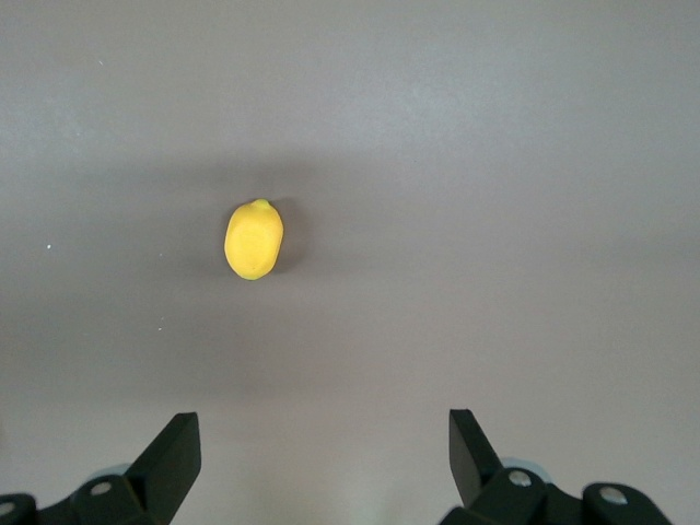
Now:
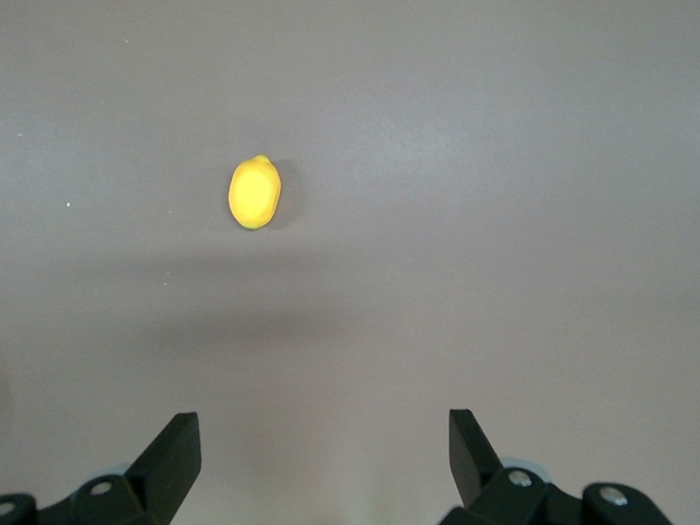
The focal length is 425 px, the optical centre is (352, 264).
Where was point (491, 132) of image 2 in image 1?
[522, 170]
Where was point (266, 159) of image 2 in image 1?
[265, 203]
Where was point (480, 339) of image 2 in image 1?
[496, 387]
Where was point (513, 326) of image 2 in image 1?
[532, 374]
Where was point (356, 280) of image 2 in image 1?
[365, 327]
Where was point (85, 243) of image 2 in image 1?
[71, 287]
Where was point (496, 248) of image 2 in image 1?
[519, 296]
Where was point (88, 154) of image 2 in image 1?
[66, 192]
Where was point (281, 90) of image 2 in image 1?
[282, 120]
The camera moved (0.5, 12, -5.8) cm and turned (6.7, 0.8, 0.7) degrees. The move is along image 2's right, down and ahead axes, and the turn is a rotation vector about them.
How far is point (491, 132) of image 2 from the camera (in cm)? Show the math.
In image 1: (522, 170)
Lens distortion: small
Without the rotation = (522, 170) rotated by (-6.7, -0.8, -0.7) degrees = (511, 219)
Shift in y = 219 - 132 = 87 px
Pixels from centre = 219 - 264 = -45 px
Depth = (focal length * move down - pixels from centre * move ahead) / shift = (425 * 12 - (-45) * (-5.8)) / 87 = (5100 - 261) / 87 = 4839 / 87 = 55.6 cm
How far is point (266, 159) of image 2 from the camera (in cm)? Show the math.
In image 1: (265, 203)
Lens distortion: small
Without the rotation = (265, 203) rotated by (-6.7, -0.8, -0.7) degrees = (259, 254)
Shift in y = 254 - 159 = 95 px
Pixels from centre = 254 - 264 = -10 px
Depth = (focal length * move down - pixels from centre * move ahead) / shift = (425 * 12 - (-10) * (-5.8)) / 95 = (5100 - 58) / 95 = 5042 / 95 = 53.1 cm
